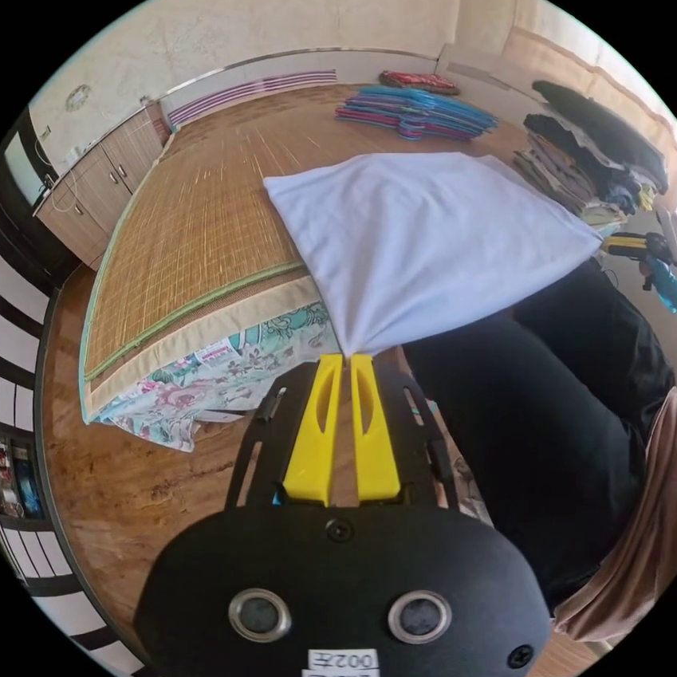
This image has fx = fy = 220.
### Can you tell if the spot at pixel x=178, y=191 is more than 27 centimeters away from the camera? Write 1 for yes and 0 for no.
1

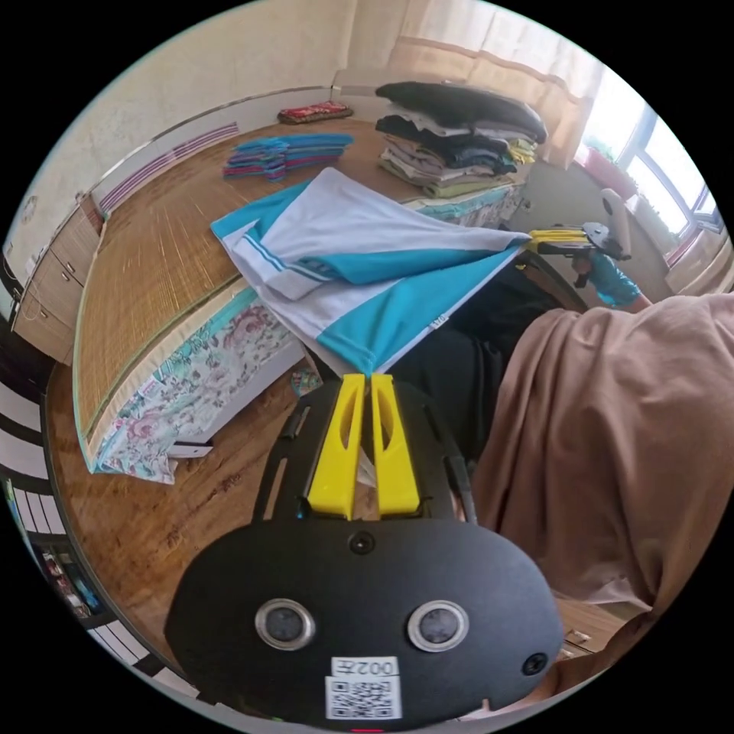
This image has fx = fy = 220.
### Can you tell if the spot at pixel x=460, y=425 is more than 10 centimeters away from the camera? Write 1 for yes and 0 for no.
1

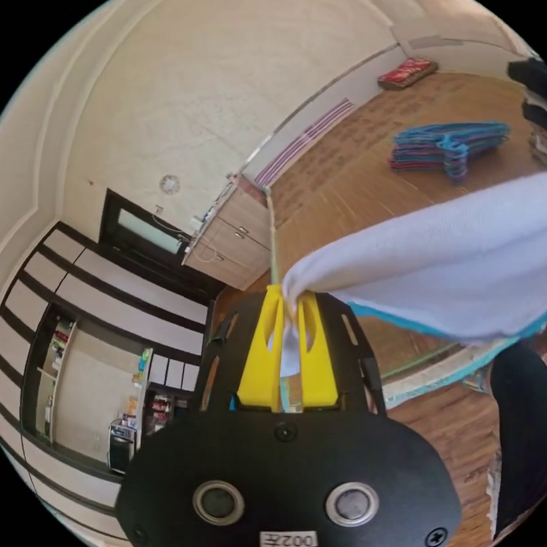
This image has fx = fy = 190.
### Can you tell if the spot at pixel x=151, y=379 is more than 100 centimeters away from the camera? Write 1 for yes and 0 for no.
1

